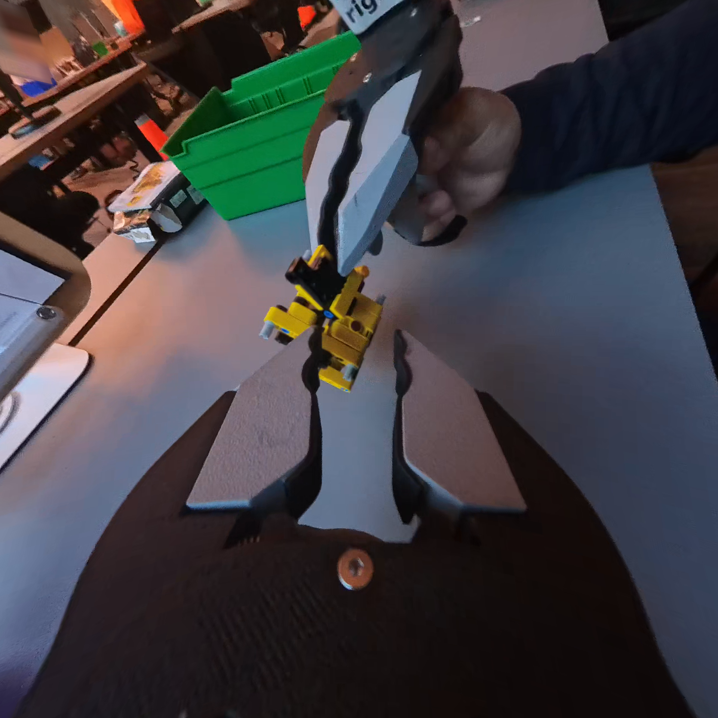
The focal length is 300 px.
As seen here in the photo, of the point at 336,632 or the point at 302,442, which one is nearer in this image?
the point at 336,632

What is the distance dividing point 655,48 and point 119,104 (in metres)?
2.15

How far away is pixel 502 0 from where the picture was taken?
0.62m

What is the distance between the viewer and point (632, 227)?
0.23m

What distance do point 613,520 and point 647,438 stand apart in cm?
4.9

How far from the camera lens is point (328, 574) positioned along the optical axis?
49mm

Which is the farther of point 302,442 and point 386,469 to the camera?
point 386,469

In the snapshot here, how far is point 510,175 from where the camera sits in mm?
256

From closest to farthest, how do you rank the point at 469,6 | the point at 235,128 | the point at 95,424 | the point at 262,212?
the point at 95,424
the point at 235,128
the point at 262,212
the point at 469,6

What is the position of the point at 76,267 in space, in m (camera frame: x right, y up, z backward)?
(-0.288, 0.094, -0.307)

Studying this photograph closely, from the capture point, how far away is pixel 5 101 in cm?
356.7

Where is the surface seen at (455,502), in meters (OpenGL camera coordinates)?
(0.020, -0.030, -0.064)

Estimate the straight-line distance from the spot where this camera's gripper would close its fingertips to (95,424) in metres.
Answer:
0.29

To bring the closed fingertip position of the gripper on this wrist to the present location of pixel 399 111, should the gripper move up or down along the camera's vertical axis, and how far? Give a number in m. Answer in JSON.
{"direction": "up", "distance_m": 0.097}

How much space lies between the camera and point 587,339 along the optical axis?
19.7cm

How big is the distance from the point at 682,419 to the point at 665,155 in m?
0.24

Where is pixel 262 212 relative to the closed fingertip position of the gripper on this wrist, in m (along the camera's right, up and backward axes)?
(-0.135, 0.191, -0.270)

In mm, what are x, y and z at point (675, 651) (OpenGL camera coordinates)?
(126, -116, -120)

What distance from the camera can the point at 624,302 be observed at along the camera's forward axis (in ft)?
0.67

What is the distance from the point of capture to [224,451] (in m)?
0.07

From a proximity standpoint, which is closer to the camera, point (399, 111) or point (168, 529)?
point (168, 529)

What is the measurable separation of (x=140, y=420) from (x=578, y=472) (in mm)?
333

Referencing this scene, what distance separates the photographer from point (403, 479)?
7.2cm

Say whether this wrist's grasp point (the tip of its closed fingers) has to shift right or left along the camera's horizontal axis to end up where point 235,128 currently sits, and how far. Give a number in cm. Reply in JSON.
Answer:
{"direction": "left", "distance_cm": 13.5}

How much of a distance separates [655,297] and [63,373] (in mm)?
549

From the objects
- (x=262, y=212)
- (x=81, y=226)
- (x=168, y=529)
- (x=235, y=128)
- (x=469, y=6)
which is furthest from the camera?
(x=81, y=226)
